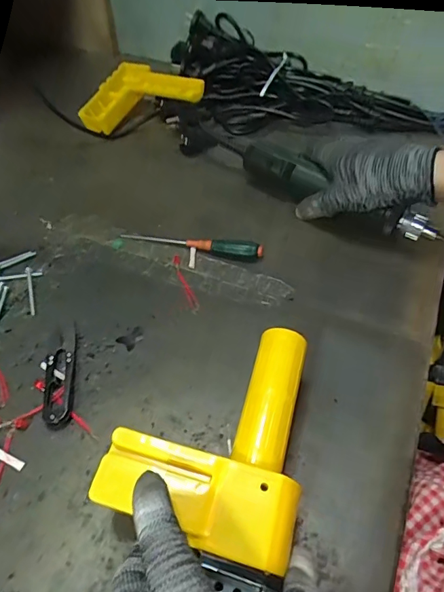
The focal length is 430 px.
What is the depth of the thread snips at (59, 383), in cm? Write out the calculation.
Opposite edges: (61, 332), (55, 430)
Real size ≈ 7.7 cm
Apparent size = √((61 - 55)² + (430 - 332)²) = 98 px
Depth = focal length × real size / apparent size = 430 × 7.7 / 98 = 33.8 cm
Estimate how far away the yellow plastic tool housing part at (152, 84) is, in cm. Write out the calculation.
Opposite edges: (83, 125), (203, 81)
Real size ≈ 17.3 cm
Apparent size = √((203 - 83)² + (125 - 81)²) = 128 px
Depth = focal length × real size / apparent size = 430 × 17.3 / 128 = 58.1 cm
